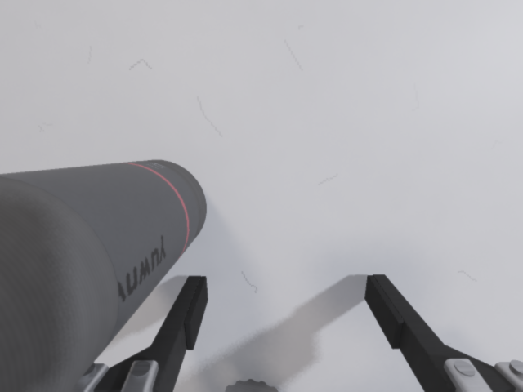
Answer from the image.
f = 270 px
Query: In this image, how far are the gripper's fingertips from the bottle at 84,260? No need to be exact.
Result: 4 in
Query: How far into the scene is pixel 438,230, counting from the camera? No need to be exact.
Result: 5 in
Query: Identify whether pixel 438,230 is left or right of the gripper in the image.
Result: right
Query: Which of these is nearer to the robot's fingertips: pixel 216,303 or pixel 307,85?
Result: pixel 216,303
